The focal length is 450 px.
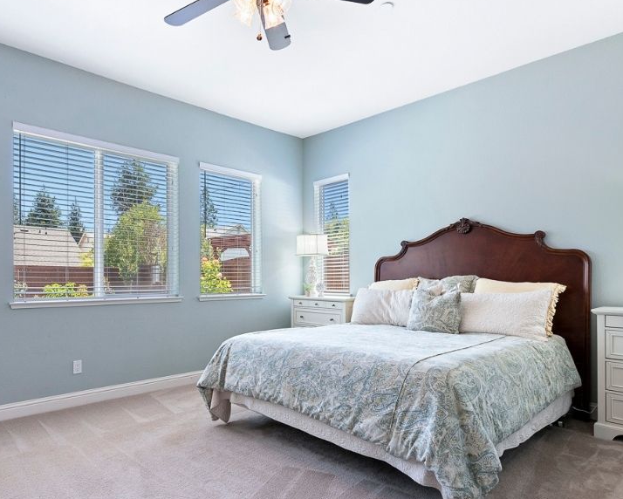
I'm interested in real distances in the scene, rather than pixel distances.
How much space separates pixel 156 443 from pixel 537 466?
2230 millimetres

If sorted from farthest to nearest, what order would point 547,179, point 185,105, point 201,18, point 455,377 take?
point 185,105 > point 547,179 > point 201,18 > point 455,377

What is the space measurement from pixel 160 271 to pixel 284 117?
210 cm

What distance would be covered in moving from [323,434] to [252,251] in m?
2.84

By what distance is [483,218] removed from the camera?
4.01m

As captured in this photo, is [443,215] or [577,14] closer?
[577,14]

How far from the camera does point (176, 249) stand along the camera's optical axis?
13.9 feet

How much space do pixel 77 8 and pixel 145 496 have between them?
2907 millimetres

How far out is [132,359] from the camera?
3.84 m

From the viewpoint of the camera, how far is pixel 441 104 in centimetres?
434

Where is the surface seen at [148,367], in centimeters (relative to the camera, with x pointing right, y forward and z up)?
(-149, 394, -108)

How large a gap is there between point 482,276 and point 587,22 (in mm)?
1919

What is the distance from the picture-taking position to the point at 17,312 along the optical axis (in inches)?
126

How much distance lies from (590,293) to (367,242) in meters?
2.08

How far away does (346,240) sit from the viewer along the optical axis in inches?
200

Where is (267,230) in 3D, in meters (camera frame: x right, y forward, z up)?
(-0.51, 5.10, 0.20)

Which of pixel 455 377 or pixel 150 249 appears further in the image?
pixel 150 249

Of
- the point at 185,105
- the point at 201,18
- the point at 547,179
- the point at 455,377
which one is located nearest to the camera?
the point at 455,377

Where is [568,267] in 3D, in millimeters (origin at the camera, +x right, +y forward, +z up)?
(1923, 3483, -145)

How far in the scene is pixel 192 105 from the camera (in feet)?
14.7

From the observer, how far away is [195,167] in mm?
4449

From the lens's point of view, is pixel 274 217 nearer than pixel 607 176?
No

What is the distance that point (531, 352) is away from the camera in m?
2.71
